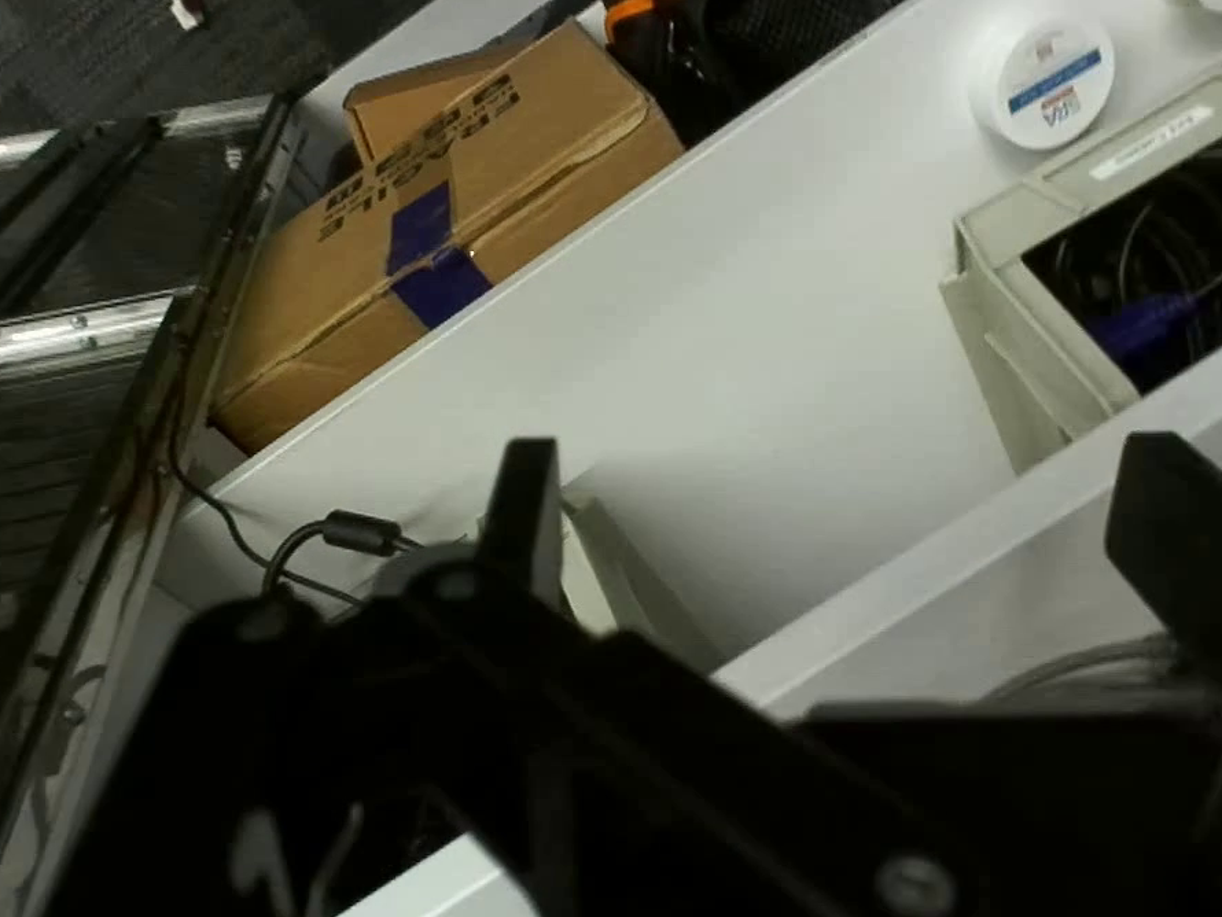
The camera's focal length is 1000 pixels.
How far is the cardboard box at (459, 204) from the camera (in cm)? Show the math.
Real size ≈ 32.6 cm
Edge pixels: (220, 375), (632, 81)
Size in pixels = √((632 − 220)² + (375 − 81)²) = 506 px
Distance = focal length × real size ÷ size in pixels = 1000 × 32.6 ÷ 506 = 64.4 cm
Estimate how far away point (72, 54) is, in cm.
133.9
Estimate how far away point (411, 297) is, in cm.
61.1
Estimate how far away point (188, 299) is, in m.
0.68
